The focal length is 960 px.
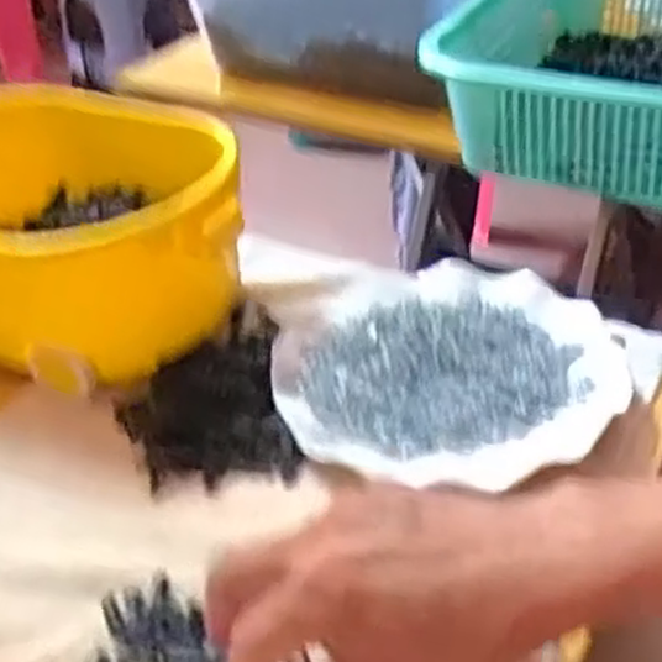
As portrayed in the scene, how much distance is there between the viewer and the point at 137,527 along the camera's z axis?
46.5cm

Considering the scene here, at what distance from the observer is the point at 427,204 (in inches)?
46.10

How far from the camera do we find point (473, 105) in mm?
692

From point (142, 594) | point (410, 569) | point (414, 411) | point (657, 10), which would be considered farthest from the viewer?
point (657, 10)

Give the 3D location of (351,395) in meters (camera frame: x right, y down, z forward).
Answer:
(0.012, 0.034, 0.498)

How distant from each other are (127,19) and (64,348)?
1.888 m

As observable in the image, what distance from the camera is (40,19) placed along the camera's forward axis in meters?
2.254

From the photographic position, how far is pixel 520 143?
0.702 m

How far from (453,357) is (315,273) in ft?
0.467

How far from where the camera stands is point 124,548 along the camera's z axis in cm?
45.4

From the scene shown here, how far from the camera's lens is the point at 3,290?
51.1 centimetres

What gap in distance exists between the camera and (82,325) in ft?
1.703

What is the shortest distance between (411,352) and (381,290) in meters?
0.057

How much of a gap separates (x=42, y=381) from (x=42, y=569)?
134 mm

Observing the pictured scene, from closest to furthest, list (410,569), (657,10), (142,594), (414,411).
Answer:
(410,569)
(142,594)
(414,411)
(657,10)

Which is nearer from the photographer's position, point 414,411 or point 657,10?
point 414,411

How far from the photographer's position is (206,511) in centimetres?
47.1

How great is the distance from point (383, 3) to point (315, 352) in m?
0.517

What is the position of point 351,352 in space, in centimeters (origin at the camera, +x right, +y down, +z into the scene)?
(1.3, 1.2, 52.9)

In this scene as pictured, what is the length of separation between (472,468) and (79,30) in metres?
2.053

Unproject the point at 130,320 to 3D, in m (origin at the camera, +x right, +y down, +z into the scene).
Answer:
(-0.102, -0.005, 0.522)

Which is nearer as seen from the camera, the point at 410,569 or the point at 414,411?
the point at 410,569

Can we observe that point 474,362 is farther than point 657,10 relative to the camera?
No
